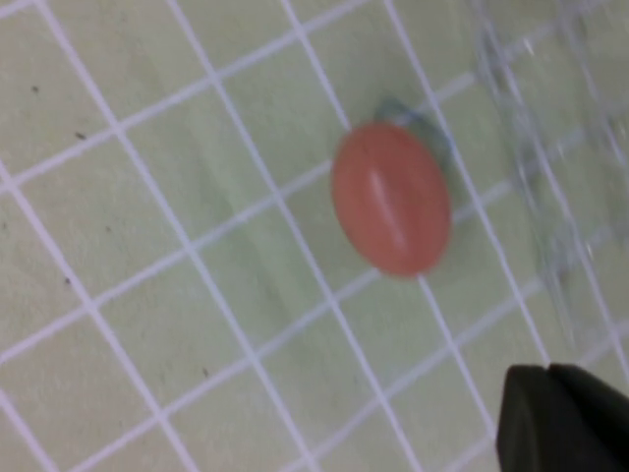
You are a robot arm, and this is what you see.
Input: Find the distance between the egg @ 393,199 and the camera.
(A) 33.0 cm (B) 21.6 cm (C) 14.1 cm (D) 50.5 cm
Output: (B) 21.6 cm
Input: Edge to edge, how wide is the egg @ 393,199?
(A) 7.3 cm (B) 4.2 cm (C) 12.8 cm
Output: (B) 4.2 cm
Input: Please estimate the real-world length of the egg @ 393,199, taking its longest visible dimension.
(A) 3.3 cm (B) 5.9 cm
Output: (B) 5.9 cm
